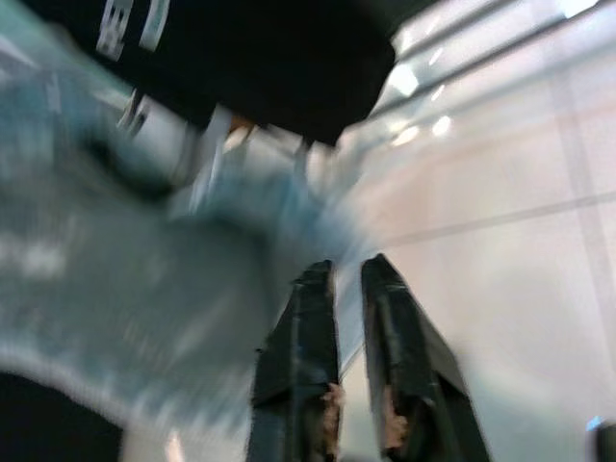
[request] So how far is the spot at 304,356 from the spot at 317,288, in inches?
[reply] Looks like 0.8 in.
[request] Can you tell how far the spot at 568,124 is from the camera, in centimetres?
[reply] 70.2 cm or so.
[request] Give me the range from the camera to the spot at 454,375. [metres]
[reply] Its depth is about 0.069 m.
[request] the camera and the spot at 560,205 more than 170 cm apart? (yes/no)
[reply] no
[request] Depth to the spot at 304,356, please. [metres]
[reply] The depth is 0.069 m.
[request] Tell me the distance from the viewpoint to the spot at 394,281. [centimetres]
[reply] I'd say 8.6 cm.
